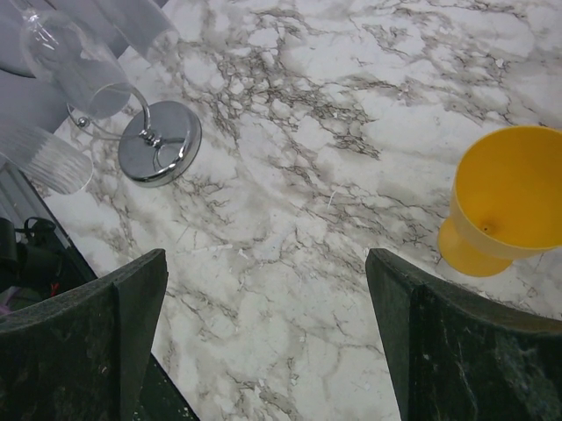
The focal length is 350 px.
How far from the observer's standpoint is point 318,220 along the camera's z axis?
42.6 cm

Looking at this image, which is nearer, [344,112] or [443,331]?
[443,331]

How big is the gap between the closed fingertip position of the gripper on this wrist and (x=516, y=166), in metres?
0.20

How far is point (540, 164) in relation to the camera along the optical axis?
0.754 feet

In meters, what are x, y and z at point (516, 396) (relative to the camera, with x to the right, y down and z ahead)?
(0.041, 0.033, 0.060)

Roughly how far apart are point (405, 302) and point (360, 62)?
1.470ft

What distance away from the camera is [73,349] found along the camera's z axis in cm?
8.0

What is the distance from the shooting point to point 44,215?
595mm

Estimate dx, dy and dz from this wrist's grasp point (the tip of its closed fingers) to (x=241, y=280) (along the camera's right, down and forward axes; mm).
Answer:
(-45, 67, 286)

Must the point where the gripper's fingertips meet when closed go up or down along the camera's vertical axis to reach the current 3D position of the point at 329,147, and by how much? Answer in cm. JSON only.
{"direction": "up", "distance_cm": 10.2}

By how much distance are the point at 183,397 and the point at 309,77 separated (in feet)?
1.49

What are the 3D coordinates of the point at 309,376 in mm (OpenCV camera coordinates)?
(29, 178, 373)

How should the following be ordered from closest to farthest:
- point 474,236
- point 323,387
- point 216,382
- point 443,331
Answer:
1. point 443,331
2. point 474,236
3. point 323,387
4. point 216,382

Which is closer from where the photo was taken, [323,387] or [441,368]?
[441,368]

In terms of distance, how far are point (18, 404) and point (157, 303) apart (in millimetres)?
70

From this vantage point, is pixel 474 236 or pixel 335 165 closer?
pixel 474 236

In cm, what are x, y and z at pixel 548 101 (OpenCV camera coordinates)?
(29.7, -12.4, 38.1)

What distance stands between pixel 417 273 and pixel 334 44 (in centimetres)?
47.8

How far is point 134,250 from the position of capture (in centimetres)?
50.5

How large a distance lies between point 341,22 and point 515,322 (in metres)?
0.54

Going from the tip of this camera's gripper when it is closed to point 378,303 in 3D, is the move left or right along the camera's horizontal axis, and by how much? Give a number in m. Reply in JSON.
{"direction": "right", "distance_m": 0.044}

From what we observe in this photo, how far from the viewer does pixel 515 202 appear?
0.26 meters

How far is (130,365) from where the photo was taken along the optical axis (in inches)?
4.34

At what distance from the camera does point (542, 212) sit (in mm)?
236

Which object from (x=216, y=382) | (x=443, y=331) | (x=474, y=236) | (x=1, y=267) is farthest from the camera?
(x=1, y=267)

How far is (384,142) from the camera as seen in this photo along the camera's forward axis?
1.411 feet
